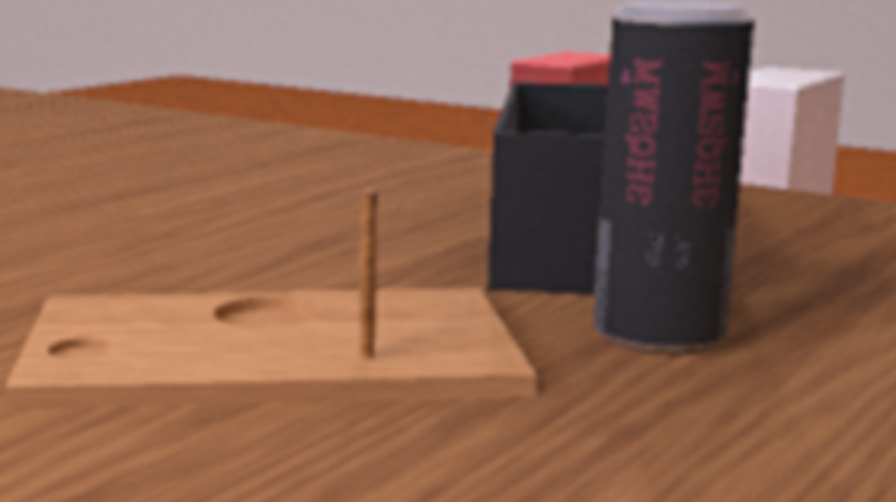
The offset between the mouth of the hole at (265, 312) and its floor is 0.6 cm.
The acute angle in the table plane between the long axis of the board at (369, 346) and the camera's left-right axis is 9 deg.
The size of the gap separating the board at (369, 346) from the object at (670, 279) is 3.9 cm.
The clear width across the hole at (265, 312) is 4.3 cm.
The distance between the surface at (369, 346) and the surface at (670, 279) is 12.0 cm.
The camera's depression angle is 15 deg.
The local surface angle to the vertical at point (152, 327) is 90 deg.
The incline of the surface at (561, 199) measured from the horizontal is 90 deg.
